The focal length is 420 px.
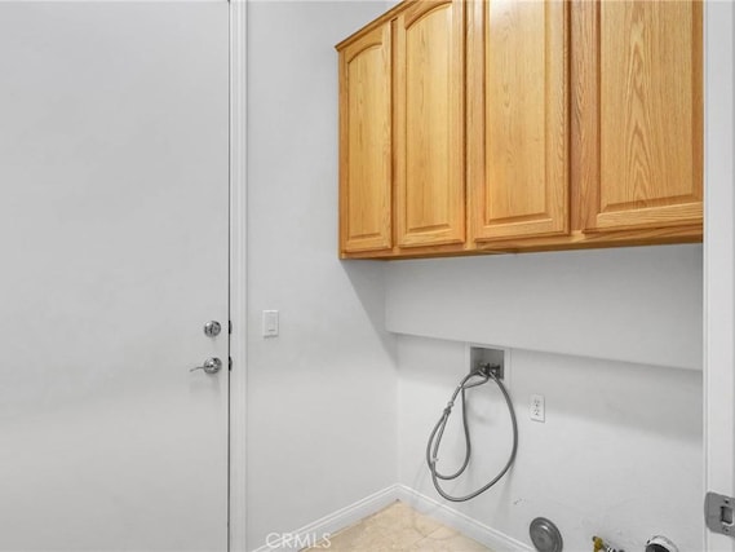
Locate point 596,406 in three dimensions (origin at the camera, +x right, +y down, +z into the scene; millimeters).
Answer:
(852, 486, 1568)

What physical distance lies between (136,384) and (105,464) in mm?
268

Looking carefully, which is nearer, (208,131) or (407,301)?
(208,131)

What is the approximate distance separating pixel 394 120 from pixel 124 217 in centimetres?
110

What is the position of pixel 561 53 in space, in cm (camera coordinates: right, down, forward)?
(58, -67, 126)

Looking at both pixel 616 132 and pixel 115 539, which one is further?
pixel 115 539

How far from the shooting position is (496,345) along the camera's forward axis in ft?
5.89

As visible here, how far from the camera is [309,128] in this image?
192cm

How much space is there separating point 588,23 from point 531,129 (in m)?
0.31

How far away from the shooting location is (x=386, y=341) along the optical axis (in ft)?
7.32

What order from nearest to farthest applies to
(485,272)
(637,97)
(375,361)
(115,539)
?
(637,97), (115,539), (485,272), (375,361)

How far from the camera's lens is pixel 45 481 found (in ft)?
4.33

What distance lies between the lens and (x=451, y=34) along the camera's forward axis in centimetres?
155

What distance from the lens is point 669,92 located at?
108cm

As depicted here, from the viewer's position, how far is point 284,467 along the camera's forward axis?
1.84 meters

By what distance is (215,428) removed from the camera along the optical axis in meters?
1.65

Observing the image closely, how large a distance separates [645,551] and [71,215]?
7.11 ft

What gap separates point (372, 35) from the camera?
1861 millimetres

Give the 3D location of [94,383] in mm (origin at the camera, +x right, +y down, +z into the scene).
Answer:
(-891, 351, 1395)

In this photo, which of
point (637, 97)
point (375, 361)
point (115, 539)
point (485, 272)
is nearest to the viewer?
point (637, 97)

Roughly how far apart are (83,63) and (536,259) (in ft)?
5.66

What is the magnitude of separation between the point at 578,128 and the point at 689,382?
889mm

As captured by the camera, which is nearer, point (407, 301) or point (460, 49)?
point (460, 49)
